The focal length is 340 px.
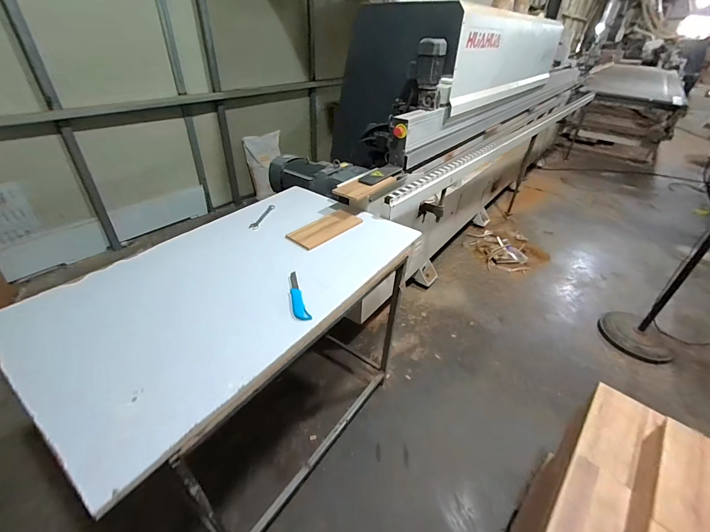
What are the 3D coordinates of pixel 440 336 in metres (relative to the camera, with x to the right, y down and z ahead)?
(0.547, 0.453, 2.158)

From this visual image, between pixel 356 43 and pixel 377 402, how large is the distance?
2.024 meters

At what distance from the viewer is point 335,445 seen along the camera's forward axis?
152.7 centimetres

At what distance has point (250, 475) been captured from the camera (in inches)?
58.25

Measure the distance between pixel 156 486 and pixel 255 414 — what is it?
0.475 meters

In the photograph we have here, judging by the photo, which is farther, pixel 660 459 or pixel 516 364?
pixel 516 364

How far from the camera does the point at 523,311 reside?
8.116ft

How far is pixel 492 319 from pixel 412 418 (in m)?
1.009

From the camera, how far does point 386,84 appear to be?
2.025m

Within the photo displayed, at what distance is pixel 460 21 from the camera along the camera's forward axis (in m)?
1.569

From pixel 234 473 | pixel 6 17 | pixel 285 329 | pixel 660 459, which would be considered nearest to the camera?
pixel 660 459

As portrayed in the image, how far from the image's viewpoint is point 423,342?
212.7 cm

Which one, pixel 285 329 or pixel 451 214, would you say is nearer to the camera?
pixel 285 329

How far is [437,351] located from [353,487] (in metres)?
0.907

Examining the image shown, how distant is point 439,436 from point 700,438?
43.36 inches

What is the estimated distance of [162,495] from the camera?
3.937 feet

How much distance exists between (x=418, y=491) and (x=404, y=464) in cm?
11.1

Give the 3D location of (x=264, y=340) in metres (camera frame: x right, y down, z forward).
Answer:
(-0.305, 0.251, 1.134)

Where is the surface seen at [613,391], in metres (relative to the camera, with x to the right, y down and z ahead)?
(0.828, 0.402, 1.075)

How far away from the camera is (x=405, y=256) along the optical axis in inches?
50.50

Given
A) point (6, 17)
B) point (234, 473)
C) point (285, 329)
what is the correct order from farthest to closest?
point (6, 17)
point (234, 473)
point (285, 329)

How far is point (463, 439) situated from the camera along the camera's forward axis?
176.3 cm

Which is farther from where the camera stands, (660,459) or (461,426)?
(461,426)
